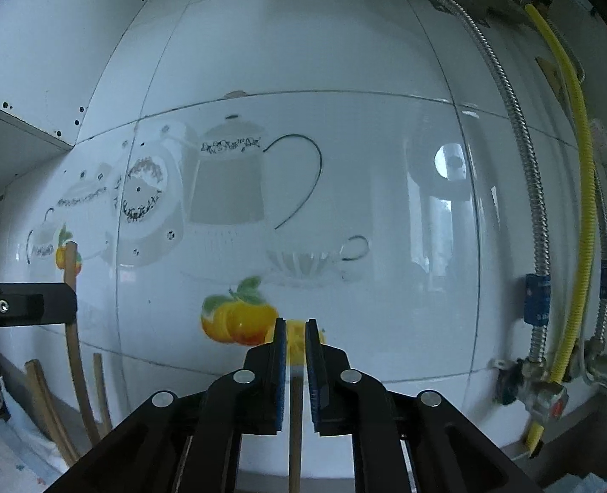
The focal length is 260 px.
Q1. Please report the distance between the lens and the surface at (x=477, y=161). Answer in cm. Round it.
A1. 19 centimeters

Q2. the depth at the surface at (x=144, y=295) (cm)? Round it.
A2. 20 centimeters

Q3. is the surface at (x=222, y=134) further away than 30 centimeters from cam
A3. no

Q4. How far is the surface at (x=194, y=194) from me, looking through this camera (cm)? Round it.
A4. 21 centimeters

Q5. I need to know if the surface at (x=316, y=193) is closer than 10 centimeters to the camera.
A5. no

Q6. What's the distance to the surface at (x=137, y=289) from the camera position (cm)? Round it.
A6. 20 centimeters

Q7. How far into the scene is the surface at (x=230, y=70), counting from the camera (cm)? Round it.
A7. 22 centimeters

